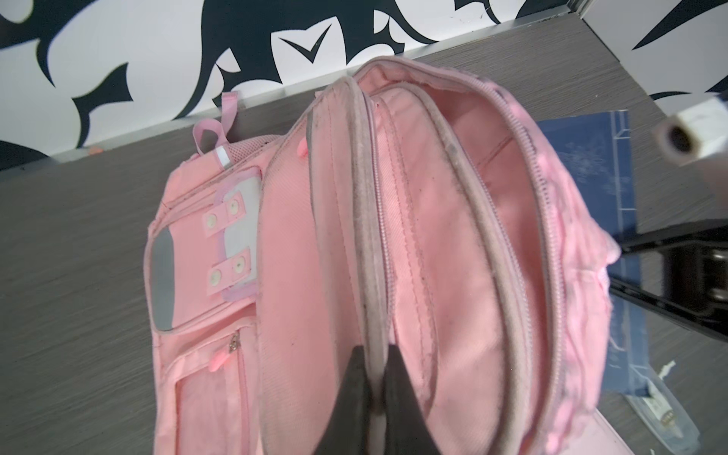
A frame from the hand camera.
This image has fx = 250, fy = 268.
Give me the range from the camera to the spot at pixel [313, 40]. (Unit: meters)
Approx. 0.420 meters
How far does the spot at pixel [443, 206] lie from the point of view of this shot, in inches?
Approx. 4.3 inches
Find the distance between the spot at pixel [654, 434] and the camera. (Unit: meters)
Approx. 0.289 meters
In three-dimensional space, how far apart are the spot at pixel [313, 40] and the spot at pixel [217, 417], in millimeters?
Approx. 481 millimeters
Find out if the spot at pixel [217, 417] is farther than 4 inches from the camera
Yes
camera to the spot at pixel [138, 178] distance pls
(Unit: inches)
Approx. 15.0 inches
